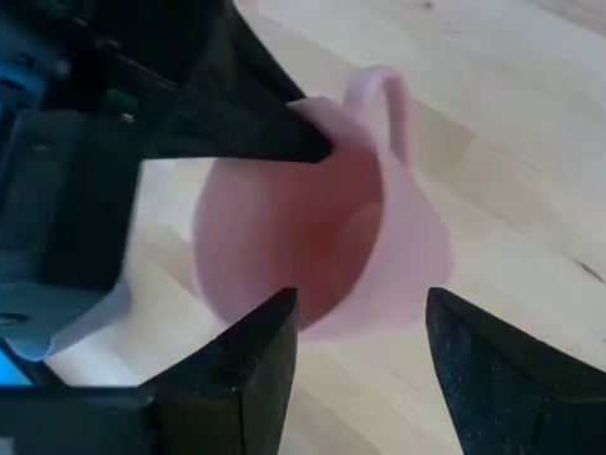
From the look of it, the spot at x=244, y=142 is 0.154m from the camera.
The camera is separated from the spot at x=14, y=363 by 0.584m.
The camera sees the spot at x=457, y=233 at a depth of 0.329m.
In camera coordinates, the spot at x=470, y=244 has a depth of 0.325m.
From the camera's viewpoint, the closer of the spot at x=99, y=32 and the spot at x=256, y=268 is the spot at x=99, y=32.
In this image, the depth of the spot at x=213, y=343 is roughly 0.074m.
